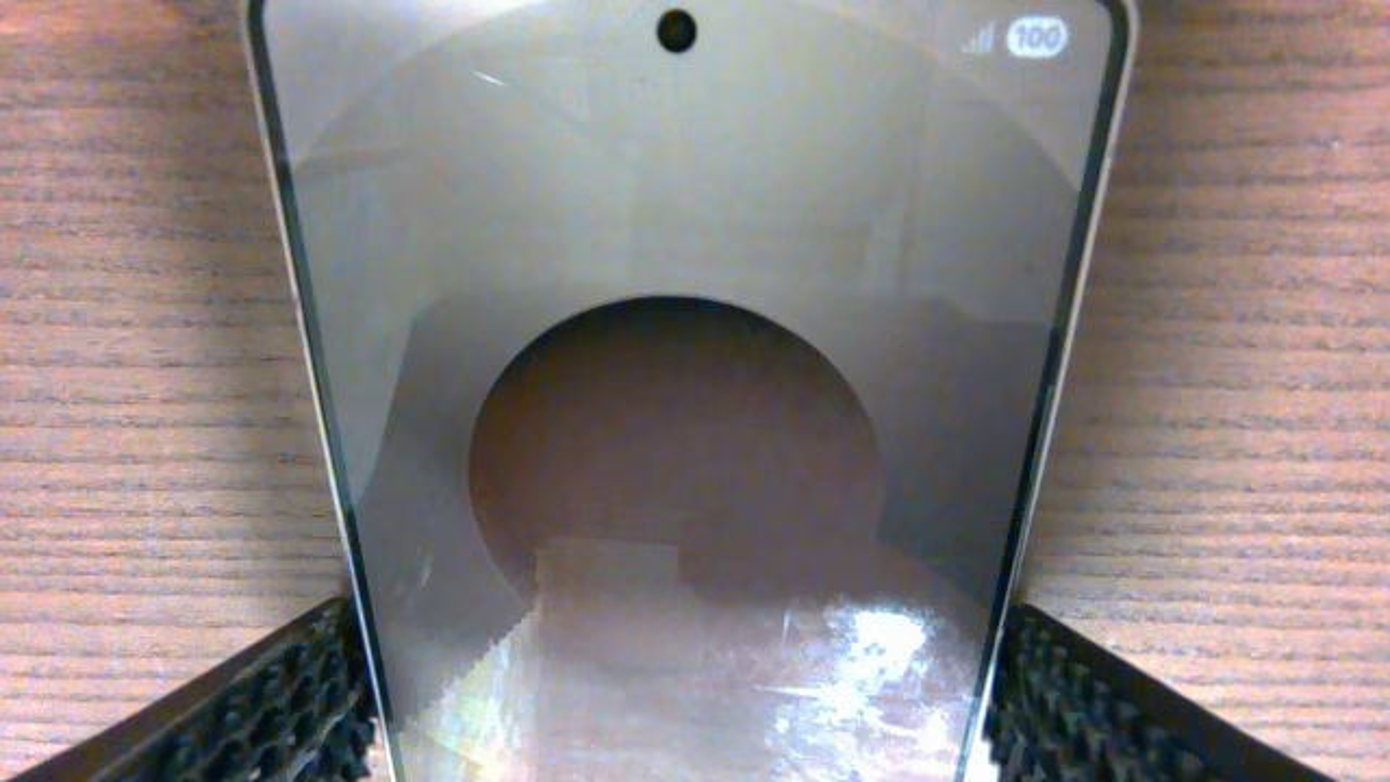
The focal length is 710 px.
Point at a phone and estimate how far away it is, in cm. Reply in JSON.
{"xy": [687, 229], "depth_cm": 6.8}
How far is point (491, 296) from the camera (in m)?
0.071
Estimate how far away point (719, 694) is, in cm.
9.0
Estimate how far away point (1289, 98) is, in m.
0.070
